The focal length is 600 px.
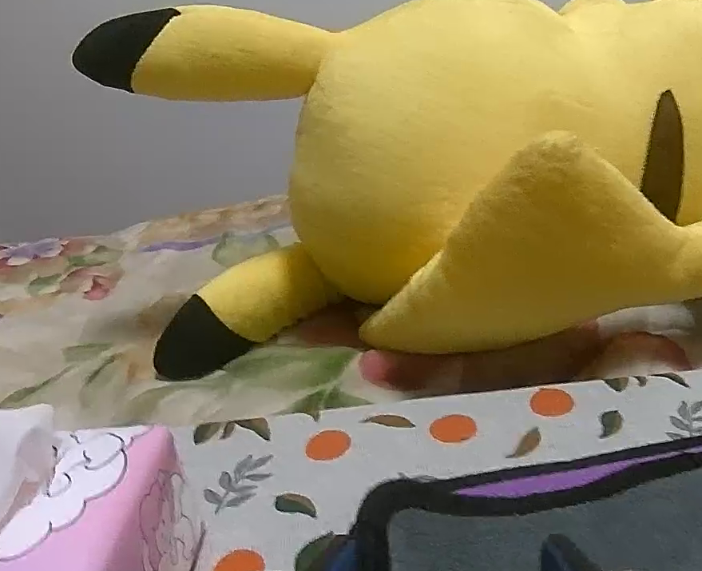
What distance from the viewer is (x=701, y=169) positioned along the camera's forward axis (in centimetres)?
31.5

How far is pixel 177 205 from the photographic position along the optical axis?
1.49 metres

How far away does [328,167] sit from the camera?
13.38 inches

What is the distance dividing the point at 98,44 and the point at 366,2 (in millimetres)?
1091

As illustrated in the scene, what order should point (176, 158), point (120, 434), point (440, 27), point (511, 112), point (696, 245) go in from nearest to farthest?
point (120, 434), point (696, 245), point (511, 112), point (440, 27), point (176, 158)

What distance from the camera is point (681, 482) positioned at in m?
0.19

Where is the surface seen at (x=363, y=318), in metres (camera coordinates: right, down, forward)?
(0.009, 0.022, 0.399)

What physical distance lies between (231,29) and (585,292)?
0.26m

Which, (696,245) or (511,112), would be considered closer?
(696,245)

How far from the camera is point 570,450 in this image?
9.18 inches

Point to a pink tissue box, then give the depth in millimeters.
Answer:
(9,537), 146 millimeters

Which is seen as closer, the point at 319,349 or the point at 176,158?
the point at 319,349

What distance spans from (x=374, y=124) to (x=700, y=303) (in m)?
0.25

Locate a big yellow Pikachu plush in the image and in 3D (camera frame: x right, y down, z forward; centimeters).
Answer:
(529, 177), at (7.3, -4.7, 24.2)

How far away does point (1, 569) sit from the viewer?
5.32 inches

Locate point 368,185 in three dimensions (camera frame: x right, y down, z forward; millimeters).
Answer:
(8, -55, 324)

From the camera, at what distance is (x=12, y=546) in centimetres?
14.4

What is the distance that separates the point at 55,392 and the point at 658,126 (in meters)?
0.44

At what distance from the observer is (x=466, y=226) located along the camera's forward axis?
0.27 m
